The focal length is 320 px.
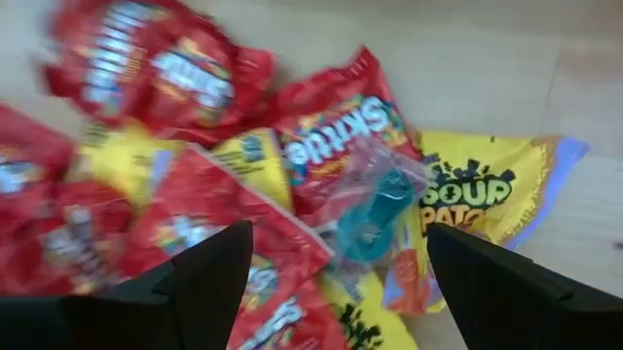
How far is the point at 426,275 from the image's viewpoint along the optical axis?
0.133m

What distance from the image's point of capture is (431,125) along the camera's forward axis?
0.146 metres

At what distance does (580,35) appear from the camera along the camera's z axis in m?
0.131

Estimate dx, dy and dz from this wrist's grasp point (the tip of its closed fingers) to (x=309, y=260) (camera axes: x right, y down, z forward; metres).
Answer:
(-0.013, 0.019, 0.035)

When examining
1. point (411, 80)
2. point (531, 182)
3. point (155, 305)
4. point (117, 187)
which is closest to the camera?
point (155, 305)

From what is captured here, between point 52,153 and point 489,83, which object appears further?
point 52,153

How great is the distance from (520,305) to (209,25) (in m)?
0.167

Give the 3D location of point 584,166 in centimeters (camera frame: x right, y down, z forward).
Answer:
(11.5, -0.5, 13.3)

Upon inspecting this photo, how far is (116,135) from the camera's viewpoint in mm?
171

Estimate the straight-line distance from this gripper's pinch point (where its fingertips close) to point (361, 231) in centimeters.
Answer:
3.4

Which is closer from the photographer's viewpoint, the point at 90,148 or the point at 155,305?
the point at 155,305

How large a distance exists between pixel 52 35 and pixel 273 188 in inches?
6.37

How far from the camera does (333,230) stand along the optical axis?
0.474ft

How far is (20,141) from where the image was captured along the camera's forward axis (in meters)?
0.195

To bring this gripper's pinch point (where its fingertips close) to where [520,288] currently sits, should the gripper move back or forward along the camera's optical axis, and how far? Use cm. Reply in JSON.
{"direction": "back", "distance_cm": 4.3}

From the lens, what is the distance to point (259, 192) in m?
0.146

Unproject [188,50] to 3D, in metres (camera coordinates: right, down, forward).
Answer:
(-0.061, -0.063, 0.153)

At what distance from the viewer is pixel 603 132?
0.429 ft

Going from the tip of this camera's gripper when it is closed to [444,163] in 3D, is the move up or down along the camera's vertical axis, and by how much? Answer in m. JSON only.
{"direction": "up", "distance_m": 0.025}

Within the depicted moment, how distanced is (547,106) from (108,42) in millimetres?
208

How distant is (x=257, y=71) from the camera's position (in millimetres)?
147

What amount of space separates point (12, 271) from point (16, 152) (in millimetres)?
77

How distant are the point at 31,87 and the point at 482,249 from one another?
266 mm

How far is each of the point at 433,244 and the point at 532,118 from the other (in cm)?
8.1

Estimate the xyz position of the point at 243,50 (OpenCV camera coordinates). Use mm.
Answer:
(-33, -61, 150)

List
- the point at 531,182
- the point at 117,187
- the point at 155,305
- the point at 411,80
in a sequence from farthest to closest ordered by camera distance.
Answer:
the point at 117,187 > the point at 411,80 > the point at 531,182 > the point at 155,305

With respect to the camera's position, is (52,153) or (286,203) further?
(52,153)
